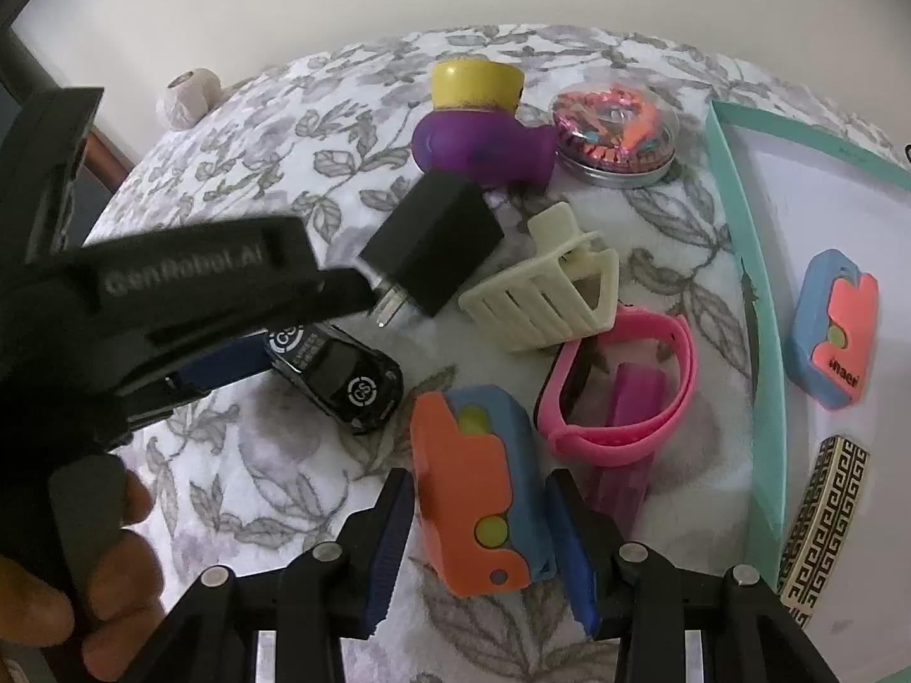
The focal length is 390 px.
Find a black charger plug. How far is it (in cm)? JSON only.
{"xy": [434, 246], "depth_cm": 14.0}
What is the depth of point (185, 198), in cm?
28.7
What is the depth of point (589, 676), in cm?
10.6
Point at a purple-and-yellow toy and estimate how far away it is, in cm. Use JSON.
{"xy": [482, 132], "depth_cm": 14.6}
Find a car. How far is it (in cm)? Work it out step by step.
Location: (336, 373)
Edge pixels: (310, 400), (356, 340)
Size in the image = √((356 − 310)² + (400 − 340)²) = 76 px
True size ≈ 3.0 cm
Depth = focal length × true size ÷ size in the image = 390 × 3.0 ÷ 76 = 15.4 cm
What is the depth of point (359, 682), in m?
0.120
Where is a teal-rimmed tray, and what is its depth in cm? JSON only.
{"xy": [754, 284], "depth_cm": 12.0}
